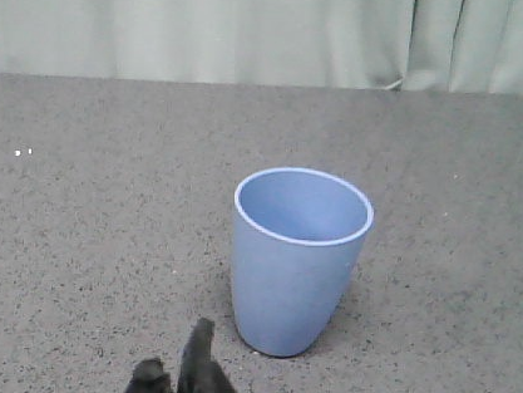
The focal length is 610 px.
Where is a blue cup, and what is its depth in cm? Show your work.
Position in the image: (302, 220)
Edge pixels: (297, 354), (305, 168)
Span in pixels = √((305 - 297)² + (354 - 168)²) = 186 px
True span ≈ 11.8 cm
Depth = focal length · true span / span in pixels = 610 · 11.8 / 186 = 38.7 cm
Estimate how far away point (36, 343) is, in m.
0.400
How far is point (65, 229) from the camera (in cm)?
49.6
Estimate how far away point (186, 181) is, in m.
0.563
